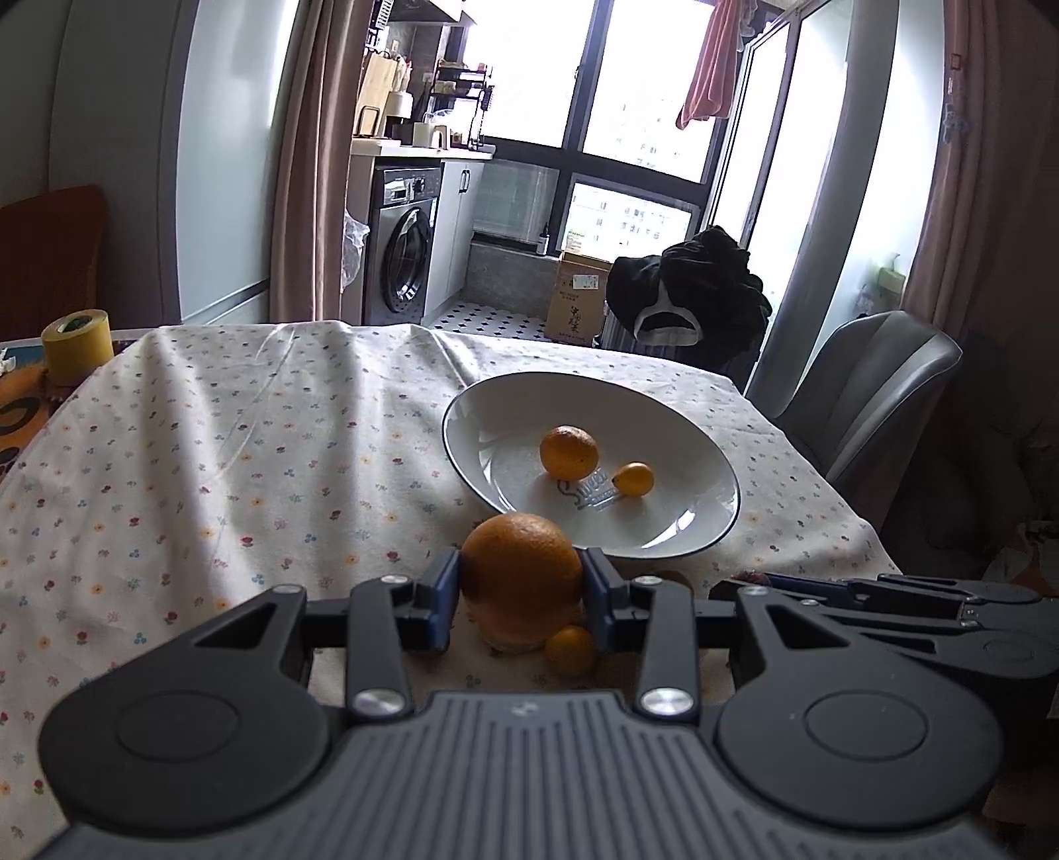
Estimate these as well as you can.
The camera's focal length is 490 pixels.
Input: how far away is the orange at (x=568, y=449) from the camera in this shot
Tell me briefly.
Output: The orange at (x=568, y=449) sits about 32.2 centimeters away.
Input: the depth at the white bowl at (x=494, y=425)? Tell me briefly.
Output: It's about 35.2 centimeters away.
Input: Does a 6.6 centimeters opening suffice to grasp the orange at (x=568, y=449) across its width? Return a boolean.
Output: True
